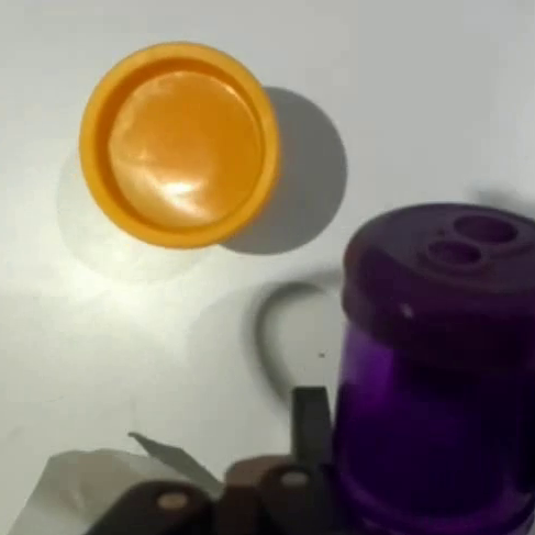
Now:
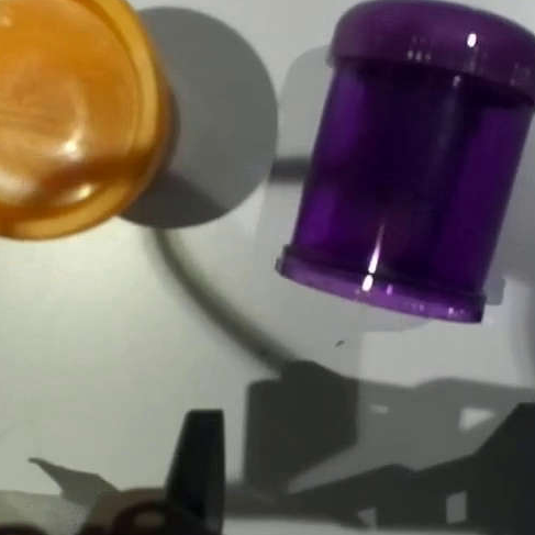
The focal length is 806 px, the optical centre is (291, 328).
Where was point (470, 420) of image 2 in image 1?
hidden
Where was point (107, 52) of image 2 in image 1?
[237, 118]
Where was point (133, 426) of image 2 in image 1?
[214, 409]
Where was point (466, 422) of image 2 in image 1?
hidden
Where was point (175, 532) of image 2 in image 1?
on the gripper
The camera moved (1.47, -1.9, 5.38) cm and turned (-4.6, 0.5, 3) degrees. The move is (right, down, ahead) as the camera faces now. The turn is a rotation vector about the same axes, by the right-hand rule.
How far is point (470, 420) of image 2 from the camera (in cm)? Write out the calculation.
Same point in image 1: hidden, so can't triangulate
Estimated depth ≈ 20.4 cm
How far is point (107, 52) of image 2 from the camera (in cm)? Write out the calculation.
Same point in image 1: (237, 118)
Lens distortion: small
Corrected for the turn = (237, 118) rotated by (4.6, -0.5, -3) degrees = (216, 51)
Shift in x = 216 - 107 = 109 px
Pixels from centre = 216 - 291 = -75 px
Depth = (focal length · move right - pixels from centre · move ahead) / shift = (806 · 1.47 - (-75) · 5.38) / 109 = (1184.82 - (-403.5)) / 109 = 1588.32 / 109 = 14.6 cm
